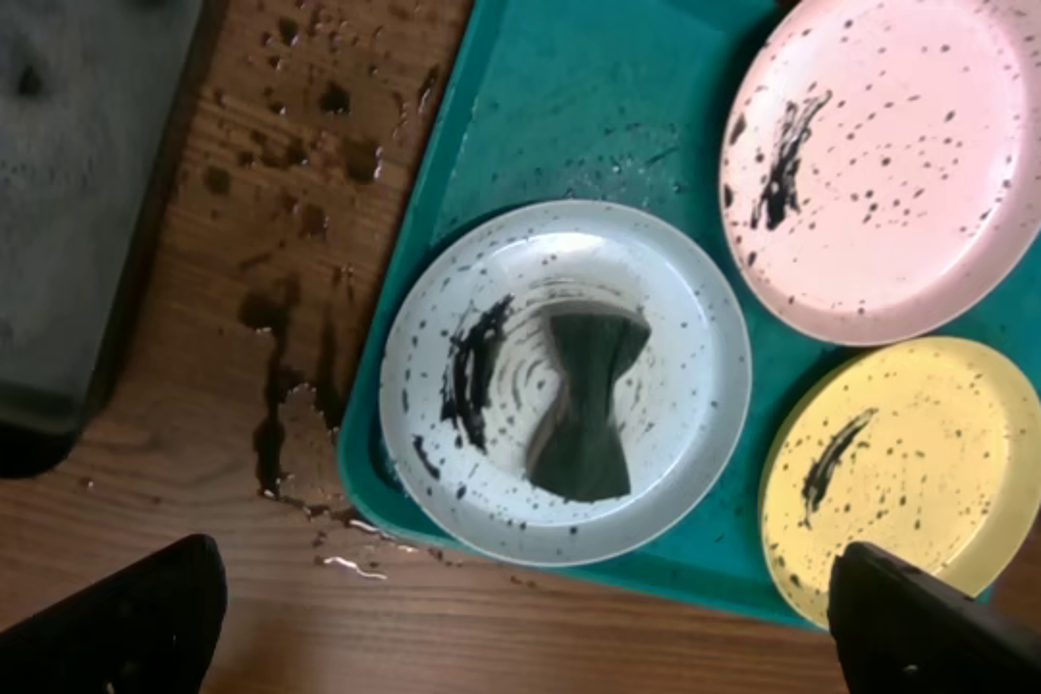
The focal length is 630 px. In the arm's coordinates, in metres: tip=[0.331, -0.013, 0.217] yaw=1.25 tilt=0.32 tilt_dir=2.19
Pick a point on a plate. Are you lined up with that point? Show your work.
Plate: at (901, 137)
Where the gripper would land: (438, 330)
Gap right in the image ≈ 0.232 m
Gap up in the image ≈ 0.097 m
Image right, in the arm's axes = (cos(yaw), sin(yaw)) = (cos(1.25), sin(1.25)) = (0.315, 0.949)
Image up, in the arm's axes = (-sin(yaw), cos(yaw)) = (-0.949, 0.315)
Move = gap right · image right + gap up · image up = 0.232 · (0.315, 0.949) + 0.097 · (-0.949, 0.315) = (-0.019, 0.251) m
Target = tip + move = (0.331, -0.013) + (-0.019, 0.251) = (0.312, 0.238) m
Length of the move = √((-0.019)² + 0.251²) = 0.252 m
Lined up (within 0.02 m)? 0.252 ≥ 0.02, so no
